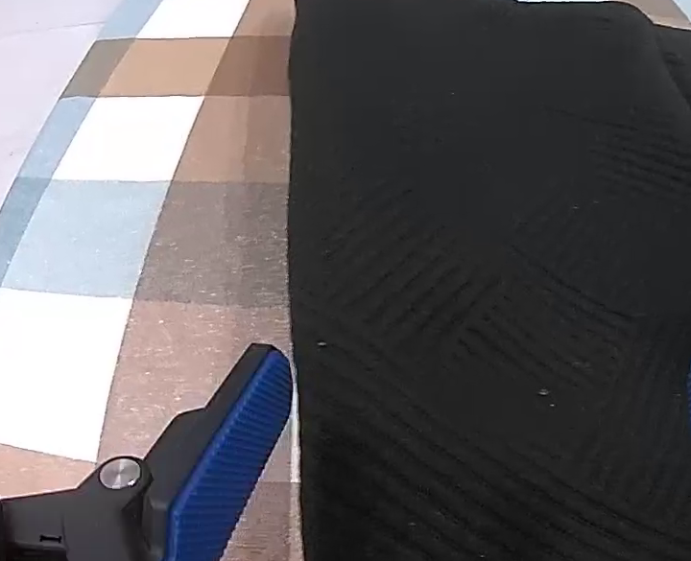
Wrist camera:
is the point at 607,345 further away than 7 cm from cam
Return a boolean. true
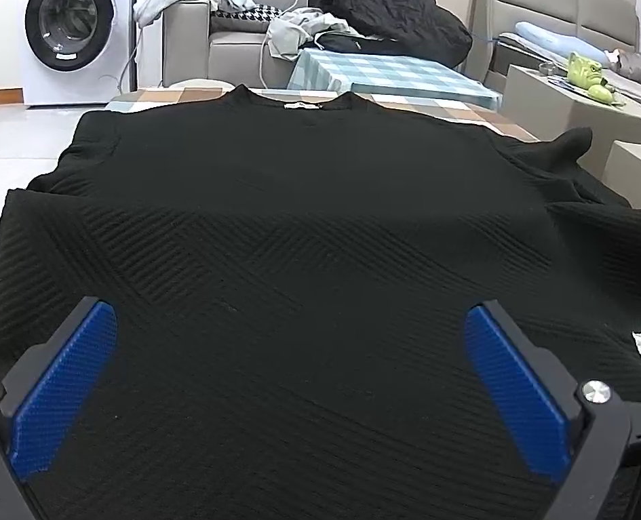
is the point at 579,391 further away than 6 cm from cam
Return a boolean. true
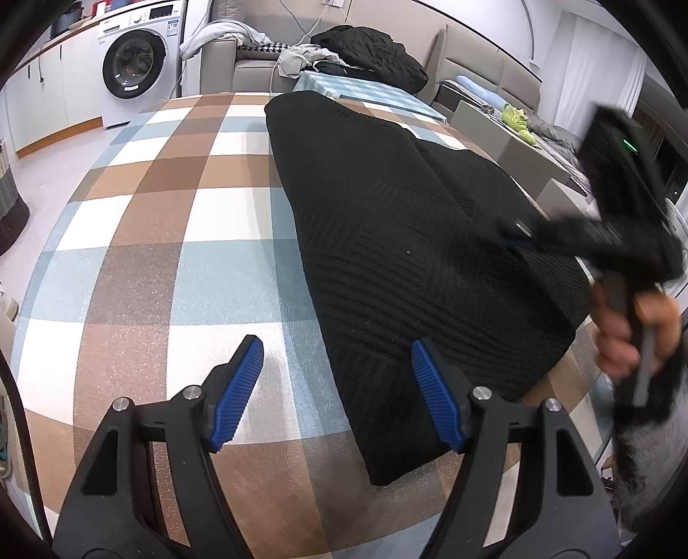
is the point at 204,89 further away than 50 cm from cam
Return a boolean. true
